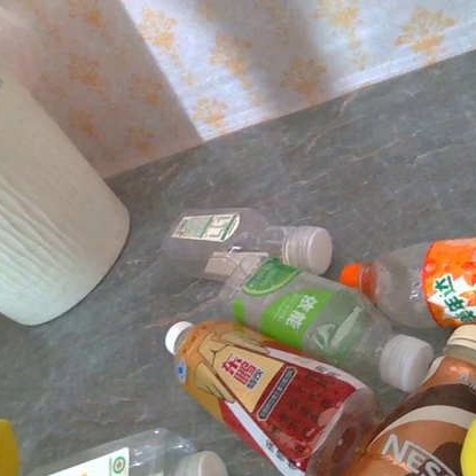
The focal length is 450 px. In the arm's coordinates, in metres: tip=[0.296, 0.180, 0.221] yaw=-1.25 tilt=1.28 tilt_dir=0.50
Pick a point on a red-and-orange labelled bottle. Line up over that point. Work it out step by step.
Red-and-orange labelled bottle: pixel (294, 406)
Where the gripper would land: below the picture
Gap right in the picture ≈ -0.046 m
Gap up in the picture ≈ 0.082 m
Picture right, in the arm's axes = (cos(yaw), sin(yaw)) = (cos(-1.25), sin(-1.25)) = (0.315, -0.949)
Picture up, in the arm's axes = (-sin(yaw), cos(yaw)) = (0.949, 0.315)
Move = gap right × picture right + gap up × picture up = -0.046 × (0.315, -0.949) + 0.082 × (0.949, 0.315) = (0.063, 0.069) m
Goal = tip + move = (0.296, 0.180) + (0.063, 0.069) = (0.359, 0.249) m
Length of the move = √(0.063² + 0.069²) = 0.093 m
Lined up before moving (within 0.02 m)? 0.093 ≥ 0.02, so no
